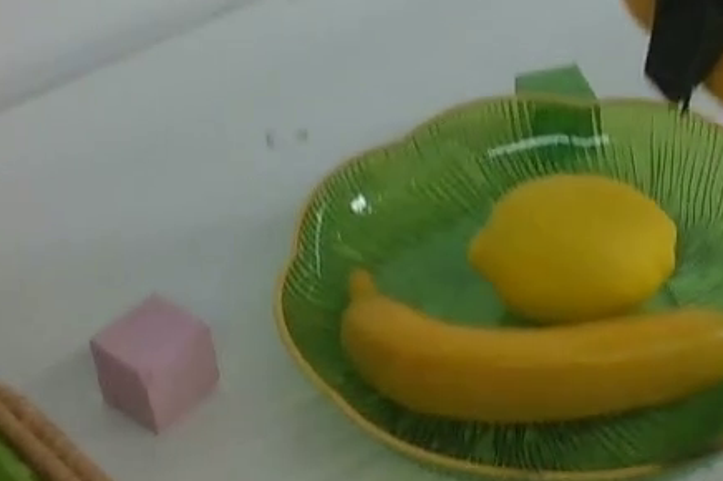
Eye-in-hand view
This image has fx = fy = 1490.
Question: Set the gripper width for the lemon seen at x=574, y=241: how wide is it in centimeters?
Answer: About 8.8cm.

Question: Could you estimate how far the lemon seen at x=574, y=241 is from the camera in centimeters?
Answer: About 61.5cm.

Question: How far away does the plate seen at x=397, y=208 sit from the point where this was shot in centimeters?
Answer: About 69.7cm.

